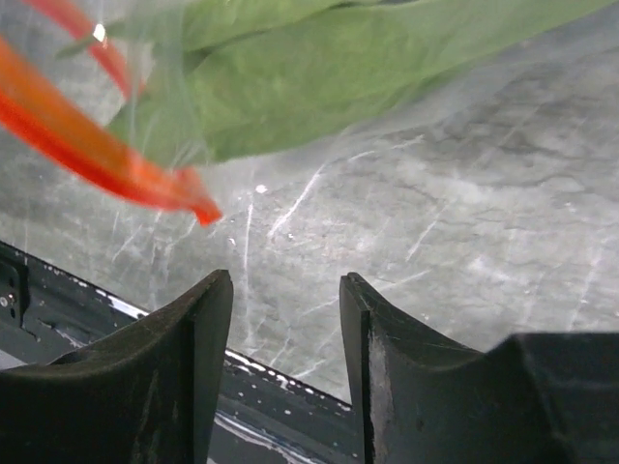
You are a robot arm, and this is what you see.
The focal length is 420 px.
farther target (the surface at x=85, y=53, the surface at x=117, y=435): The surface at x=85, y=53
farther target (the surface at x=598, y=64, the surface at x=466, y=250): The surface at x=466, y=250
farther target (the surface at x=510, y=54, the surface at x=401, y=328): The surface at x=510, y=54
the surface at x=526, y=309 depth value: 24.4 centimeters
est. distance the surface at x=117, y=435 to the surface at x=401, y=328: 5.8 centimeters
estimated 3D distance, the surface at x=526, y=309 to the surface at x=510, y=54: 14.1 centimeters
